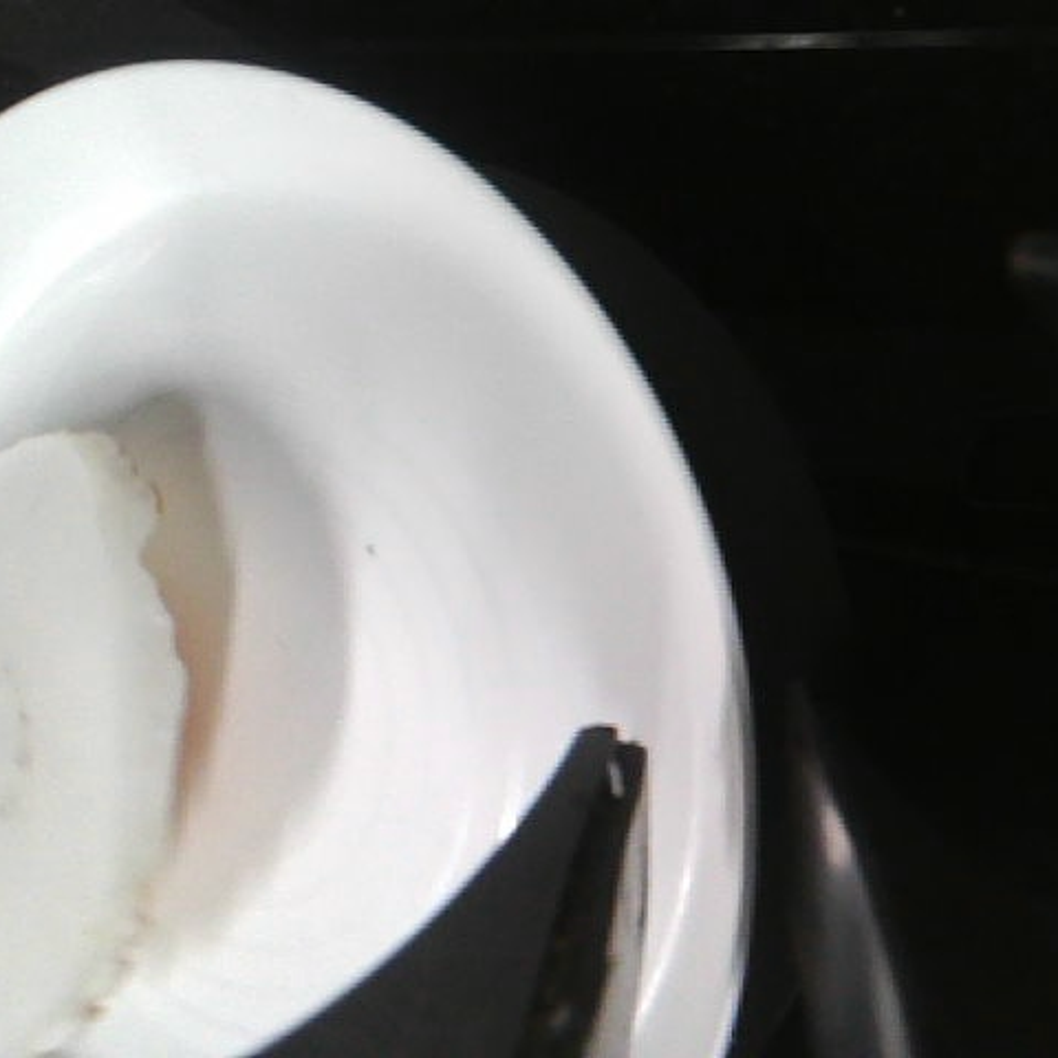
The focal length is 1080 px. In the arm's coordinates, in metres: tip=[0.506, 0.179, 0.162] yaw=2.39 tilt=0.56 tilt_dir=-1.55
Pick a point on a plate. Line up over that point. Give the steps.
Plate: at (435, 556)
Going straight down, the gripper lands at: (766, 773)
Offset right in the image: about -0.058 m
Offset up in the image: about 0.027 m
Image right, in the arm's axes = (cos(yaw), sin(yaw)) = (cos(2.39), sin(2.39)) = (-0.731, 0.683)
Image up, in the arm's axes = (-sin(yaw), cos(yaw)) = (-0.683, -0.731)
Move = offset right * image right + offset up * image up = -0.058 * (-0.731, 0.683) + 0.027 * (-0.683, -0.731) = (0.024, -0.059) m
Target = tip + move = (0.506, 0.179) + (0.024, -0.059) = (0.530, 0.120) m
Distance to move = sqrt(0.024^2 + (-0.059)^2) = 0.064 m
Lined up already (within 0.02 m)? 0.064 >= 0.02, so no
